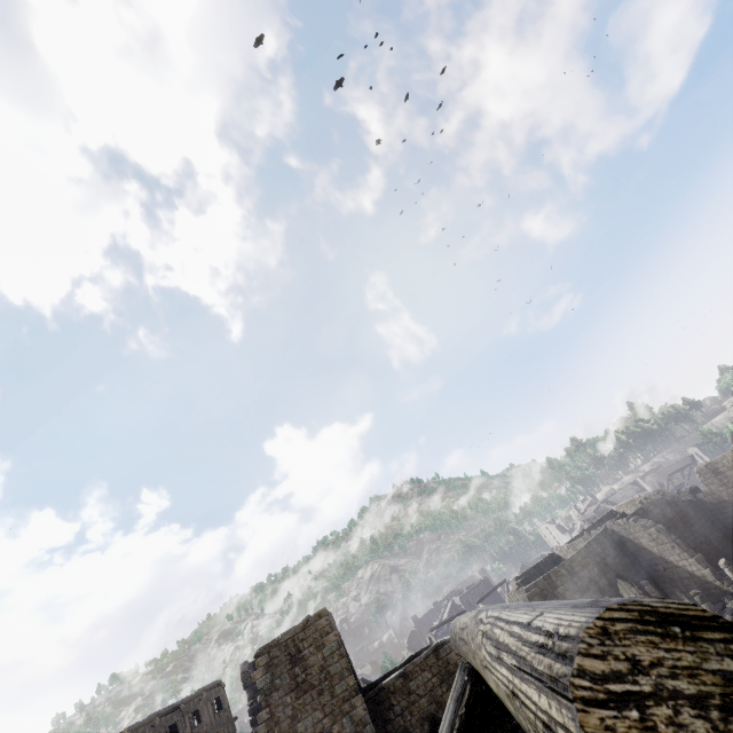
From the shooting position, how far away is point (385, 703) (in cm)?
1927

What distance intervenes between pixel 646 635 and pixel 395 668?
28.3 meters

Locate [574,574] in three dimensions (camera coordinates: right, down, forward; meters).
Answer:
(16.71, 16.71, 29.45)

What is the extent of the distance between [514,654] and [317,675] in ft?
77.4

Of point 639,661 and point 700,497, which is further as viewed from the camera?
point 700,497

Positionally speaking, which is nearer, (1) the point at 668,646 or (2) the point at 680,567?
(1) the point at 668,646

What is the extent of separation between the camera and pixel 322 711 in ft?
59.7

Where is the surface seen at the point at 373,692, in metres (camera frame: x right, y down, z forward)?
(0.40, 17.32, 19.48)

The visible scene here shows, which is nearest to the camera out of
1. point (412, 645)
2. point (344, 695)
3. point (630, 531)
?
point (344, 695)

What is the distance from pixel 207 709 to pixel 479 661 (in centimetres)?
3913

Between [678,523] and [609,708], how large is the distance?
43.9 m

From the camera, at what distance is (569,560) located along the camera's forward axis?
30.1 meters

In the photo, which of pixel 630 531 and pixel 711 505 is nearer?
pixel 630 531

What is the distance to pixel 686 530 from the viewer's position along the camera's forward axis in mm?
32156

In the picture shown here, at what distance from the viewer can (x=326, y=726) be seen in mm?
17891

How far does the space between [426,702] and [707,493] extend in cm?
3111

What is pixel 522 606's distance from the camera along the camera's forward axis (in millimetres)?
1437

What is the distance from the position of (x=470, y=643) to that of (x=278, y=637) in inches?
881

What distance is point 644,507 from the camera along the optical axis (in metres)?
33.1

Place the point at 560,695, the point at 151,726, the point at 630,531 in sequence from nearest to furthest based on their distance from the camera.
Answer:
the point at 560,695 → the point at 151,726 → the point at 630,531

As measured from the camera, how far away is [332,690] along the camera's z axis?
18.7m

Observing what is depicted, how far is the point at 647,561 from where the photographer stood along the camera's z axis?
96.4 feet

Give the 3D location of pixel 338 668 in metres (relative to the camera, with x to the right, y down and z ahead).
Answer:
(-1.47, 15.77, 19.16)
